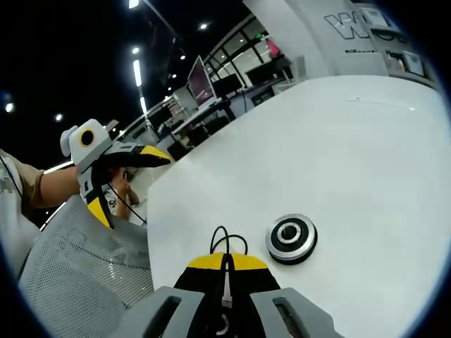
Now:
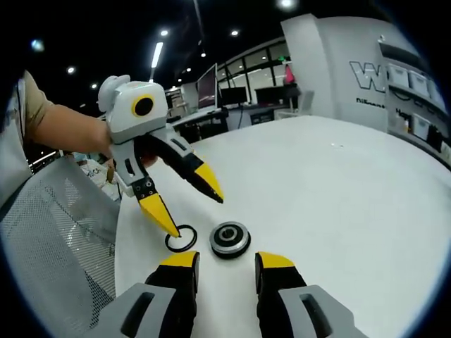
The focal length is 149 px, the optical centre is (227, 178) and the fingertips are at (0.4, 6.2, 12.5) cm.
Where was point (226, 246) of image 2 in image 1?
[291, 251]
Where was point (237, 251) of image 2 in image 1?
[305, 254]
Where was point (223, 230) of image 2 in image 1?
[282, 229]
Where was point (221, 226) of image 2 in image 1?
[277, 223]
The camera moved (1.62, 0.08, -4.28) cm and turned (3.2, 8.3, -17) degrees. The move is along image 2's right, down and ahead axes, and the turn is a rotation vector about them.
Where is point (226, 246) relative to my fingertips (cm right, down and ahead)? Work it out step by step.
Same point in image 1: (291, 251)
Lens distortion: too large to triangulate
Depth by eye: about 13.8 cm
Right of the camera: about -0.1 cm
Down from the camera: about 6.8 cm
Offset = (right, down, depth) - fingertips = (-0.1, 6.8, 13.8) - (0.4, 6.2, 12.5) = (-0.5, 0.6, 1.3) cm
Between the fingers? maybe
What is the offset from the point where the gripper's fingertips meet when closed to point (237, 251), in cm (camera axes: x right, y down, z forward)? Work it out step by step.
Same point in image 1: (305, 254)
Lens distortion: too large to triangulate
Depth by eye: about 13.5 cm
Right of the camera: about 1.0 cm
Down from the camera: about 7.3 cm
Offset = (right, down, depth) - fingertips = (1.0, 7.3, 13.5) - (0.4, 6.2, 12.5) = (0.6, 1.1, 1.0) cm
Between the fingers? maybe
